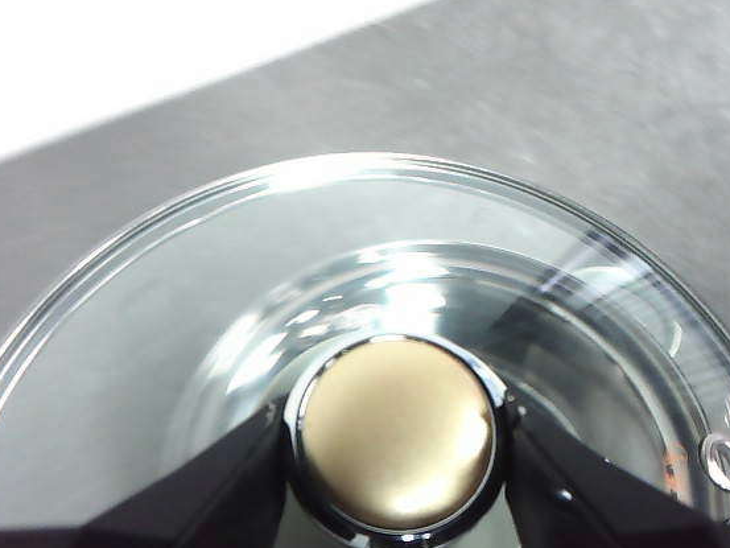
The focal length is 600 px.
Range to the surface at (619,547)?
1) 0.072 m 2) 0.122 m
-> 1)
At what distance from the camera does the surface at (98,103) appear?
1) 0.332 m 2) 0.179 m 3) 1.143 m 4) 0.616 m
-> 4)
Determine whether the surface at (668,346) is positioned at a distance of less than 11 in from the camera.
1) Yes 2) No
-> 1)
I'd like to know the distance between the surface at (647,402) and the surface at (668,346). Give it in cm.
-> 1.8 cm
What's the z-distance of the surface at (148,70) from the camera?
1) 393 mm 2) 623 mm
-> 2)
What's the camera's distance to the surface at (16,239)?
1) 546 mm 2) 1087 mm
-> 1)
